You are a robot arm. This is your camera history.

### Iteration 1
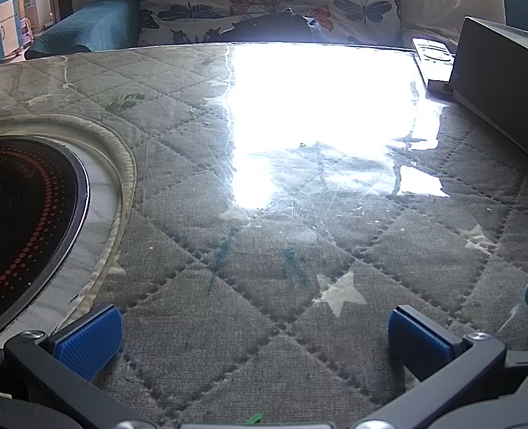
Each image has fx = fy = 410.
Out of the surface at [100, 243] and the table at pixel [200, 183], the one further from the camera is the table at pixel [200, 183].
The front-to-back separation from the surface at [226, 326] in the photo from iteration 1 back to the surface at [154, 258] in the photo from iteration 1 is 31 mm.

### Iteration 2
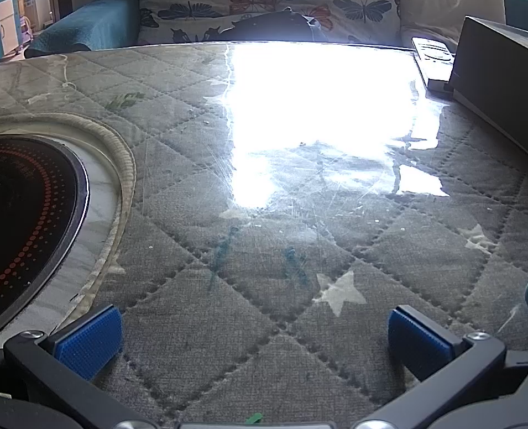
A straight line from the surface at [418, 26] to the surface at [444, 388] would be 2053 mm long.
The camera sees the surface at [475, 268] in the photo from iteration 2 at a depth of 192 mm.
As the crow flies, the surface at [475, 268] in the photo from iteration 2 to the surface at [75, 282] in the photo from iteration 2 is 202 mm.
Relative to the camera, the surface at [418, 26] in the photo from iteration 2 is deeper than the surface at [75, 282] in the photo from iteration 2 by 1561 mm.
